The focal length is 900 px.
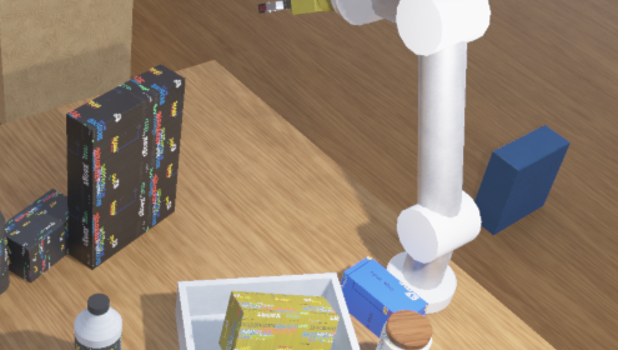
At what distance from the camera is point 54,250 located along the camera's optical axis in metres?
1.511

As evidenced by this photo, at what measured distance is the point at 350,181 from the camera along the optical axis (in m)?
1.813

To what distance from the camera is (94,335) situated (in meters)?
1.291

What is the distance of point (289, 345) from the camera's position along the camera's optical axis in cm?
133.8

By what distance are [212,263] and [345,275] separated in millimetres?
240

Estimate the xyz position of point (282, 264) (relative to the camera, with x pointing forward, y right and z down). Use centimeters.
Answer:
(161.0, -4.6, 15.9)

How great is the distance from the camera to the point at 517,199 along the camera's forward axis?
2646mm

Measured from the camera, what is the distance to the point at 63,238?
1518 millimetres

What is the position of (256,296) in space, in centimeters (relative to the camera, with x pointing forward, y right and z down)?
(135.2, -7.8, 18.1)

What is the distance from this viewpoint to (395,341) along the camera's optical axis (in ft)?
4.365

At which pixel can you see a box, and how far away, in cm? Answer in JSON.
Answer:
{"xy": [376, 295], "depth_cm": 148.0}

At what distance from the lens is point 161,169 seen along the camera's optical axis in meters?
1.559
